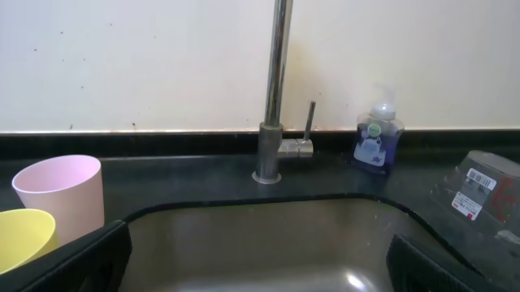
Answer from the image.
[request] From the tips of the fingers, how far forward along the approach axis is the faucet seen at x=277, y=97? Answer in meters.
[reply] approximately 0.32 m
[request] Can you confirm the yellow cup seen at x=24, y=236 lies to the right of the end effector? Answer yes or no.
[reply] no
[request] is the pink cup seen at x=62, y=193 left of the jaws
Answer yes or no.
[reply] yes
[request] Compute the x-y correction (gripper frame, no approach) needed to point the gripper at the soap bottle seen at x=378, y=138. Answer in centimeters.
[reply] right 21 cm and down 14 cm
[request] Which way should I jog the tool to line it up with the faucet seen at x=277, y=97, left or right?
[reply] right
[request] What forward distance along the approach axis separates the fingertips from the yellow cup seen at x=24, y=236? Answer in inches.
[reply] approximately 3 in
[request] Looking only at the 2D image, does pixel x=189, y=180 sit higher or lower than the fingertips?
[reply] higher
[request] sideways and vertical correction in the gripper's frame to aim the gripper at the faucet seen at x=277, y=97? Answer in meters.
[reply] right 0.02 m and down 0.05 m
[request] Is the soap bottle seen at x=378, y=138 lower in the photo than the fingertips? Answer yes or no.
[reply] no
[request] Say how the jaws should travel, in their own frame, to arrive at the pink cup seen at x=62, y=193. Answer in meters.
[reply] left 0.19 m, down 0.08 m and forward 0.13 m
